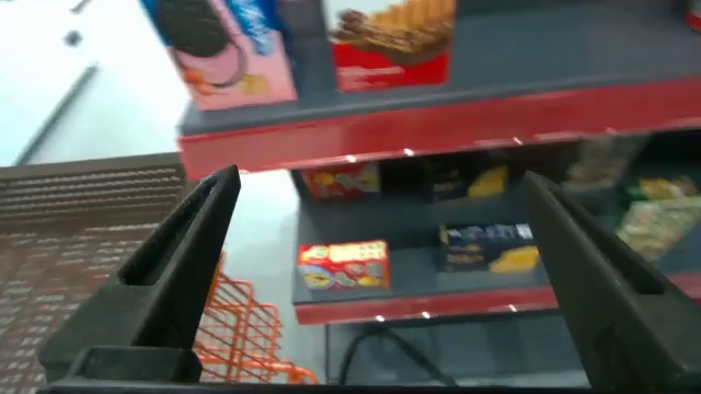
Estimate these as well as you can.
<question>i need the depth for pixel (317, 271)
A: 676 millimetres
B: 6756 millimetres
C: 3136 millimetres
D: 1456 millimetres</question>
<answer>A</answer>
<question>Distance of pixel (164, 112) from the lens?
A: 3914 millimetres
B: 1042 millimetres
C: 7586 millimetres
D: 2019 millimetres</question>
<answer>D</answer>
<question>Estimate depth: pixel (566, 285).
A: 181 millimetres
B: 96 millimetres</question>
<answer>B</answer>
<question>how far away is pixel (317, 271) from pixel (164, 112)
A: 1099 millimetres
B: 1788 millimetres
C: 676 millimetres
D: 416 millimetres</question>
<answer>B</answer>
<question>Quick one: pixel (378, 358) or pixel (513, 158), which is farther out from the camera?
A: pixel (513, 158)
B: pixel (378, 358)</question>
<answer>B</answer>
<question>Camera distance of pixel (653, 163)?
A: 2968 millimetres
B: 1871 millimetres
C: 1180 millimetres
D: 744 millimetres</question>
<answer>D</answer>
